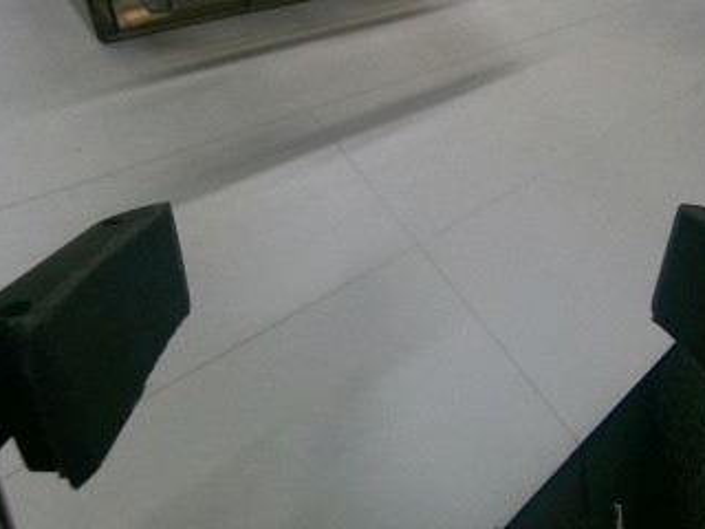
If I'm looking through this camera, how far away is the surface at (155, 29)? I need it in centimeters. 25.0
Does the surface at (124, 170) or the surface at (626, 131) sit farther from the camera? surface at (626, 131)
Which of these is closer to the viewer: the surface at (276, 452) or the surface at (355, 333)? surface at (276, 452)
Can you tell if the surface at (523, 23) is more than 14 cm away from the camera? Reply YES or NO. YES.
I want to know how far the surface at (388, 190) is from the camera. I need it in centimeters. 22.7
